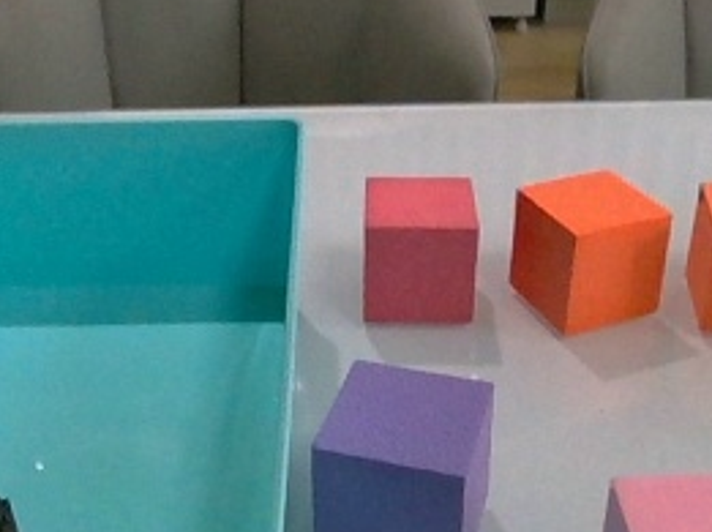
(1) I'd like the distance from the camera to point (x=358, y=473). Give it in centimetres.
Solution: about 39.7cm
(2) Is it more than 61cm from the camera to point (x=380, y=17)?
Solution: yes
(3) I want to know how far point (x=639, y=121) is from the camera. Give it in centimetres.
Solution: about 83.3cm
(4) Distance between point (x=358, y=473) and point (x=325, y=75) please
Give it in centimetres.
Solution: about 66.8cm
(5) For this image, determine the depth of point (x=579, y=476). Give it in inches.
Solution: about 18.9in
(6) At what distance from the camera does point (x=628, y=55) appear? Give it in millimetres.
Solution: about 970mm
